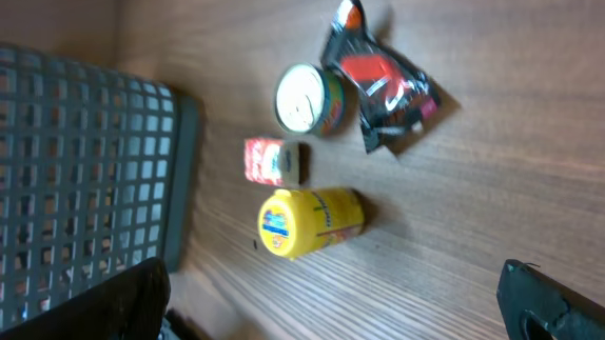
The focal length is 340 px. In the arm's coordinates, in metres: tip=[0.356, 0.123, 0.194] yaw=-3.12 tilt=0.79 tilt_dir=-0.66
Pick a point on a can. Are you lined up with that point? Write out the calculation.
Can: at (310, 92)
Going straight down, the gripper lands at: (505, 204)
Gap right in the picture ≈ -0.174 m
Gap up in the picture ≈ 0.103 m
Picture right, in the arm's axes = (cos(yaw), sin(yaw)) = (cos(-3.12), sin(-3.12)) = (-1.000, -0.022)
Picture up, in the arm's axes = (-sin(yaw), cos(yaw)) = (0.022, -1.000)
Move = gap right × picture right + gap up × picture up = -0.174 × (-1.000, -0.022) + 0.103 × (0.022, -1.000) = (0.176, -0.099) m
New position = tip + move = (0.356, 0.123) + (0.176, -0.099) = (0.532, 0.024) m
Distance to move = √(0.176² + (-0.099)²) = 0.202 m
Lined up (within 0.02 m)? 0.202 ≥ 0.02, so no
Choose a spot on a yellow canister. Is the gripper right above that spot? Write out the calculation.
Yellow canister: at (310, 219)
Going straight down, the gripper lands at: (505, 204)
Gap right in the picture ≈ -0.138 m
Gap up in the picture ≈ -0.017 m
Picture right, in the arm's axes = (cos(yaw), sin(yaw)) = (cos(-3.12), sin(-3.12)) = (-1.000, -0.022)
Picture up, in the arm's axes = (-sin(yaw), cos(yaw)) = (0.022, -1.000)
Move = gap right × picture right + gap up × picture up = -0.138 × (-1.000, -0.022) + (-0.017) × (0.022, -1.000) = (0.138, 0.020) m
New position = tip + move = (0.356, 0.123) + (0.138, 0.020) = (0.494, 0.143) m
Distance to move = √(0.138² + 0.020²) = 0.139 m
Lined up (within 0.02 m)? 0.139 ≥ 0.02, so no
